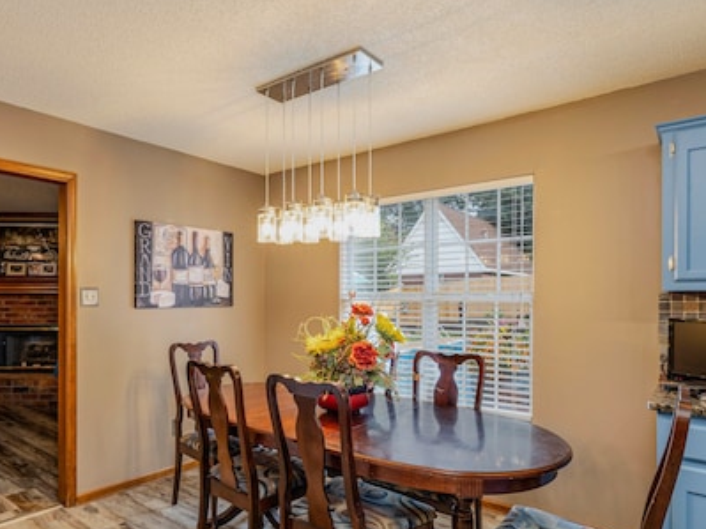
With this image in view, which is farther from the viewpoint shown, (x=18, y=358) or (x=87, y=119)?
(x=18, y=358)

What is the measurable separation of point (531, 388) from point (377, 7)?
2.28 meters

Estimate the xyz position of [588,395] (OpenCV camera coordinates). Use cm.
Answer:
(127, 74, 304)

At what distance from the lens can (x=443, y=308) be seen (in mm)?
3641

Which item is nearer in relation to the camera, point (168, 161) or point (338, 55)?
point (338, 55)

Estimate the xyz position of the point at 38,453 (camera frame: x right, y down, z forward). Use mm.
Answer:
(-2627, 1579, 3853)

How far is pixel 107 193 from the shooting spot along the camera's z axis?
3.30 metres

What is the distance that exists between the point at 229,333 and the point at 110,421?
1203 millimetres

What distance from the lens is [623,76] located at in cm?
290

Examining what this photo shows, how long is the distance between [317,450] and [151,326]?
214cm

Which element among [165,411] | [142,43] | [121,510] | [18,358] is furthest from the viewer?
[18,358]

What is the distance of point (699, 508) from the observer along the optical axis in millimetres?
2223

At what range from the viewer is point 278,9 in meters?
2.07

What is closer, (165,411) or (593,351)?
(593,351)

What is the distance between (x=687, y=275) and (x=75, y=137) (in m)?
3.42

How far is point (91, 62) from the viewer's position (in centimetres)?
240

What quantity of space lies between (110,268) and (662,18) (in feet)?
10.4

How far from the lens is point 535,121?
332 cm

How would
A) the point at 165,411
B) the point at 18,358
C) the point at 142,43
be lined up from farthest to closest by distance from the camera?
the point at 18,358, the point at 165,411, the point at 142,43

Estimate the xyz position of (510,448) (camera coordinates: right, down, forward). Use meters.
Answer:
(0.58, 0.70, 2.02)

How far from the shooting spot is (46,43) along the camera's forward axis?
220 cm

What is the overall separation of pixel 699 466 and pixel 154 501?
2870 mm

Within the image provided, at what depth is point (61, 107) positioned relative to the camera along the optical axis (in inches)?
114
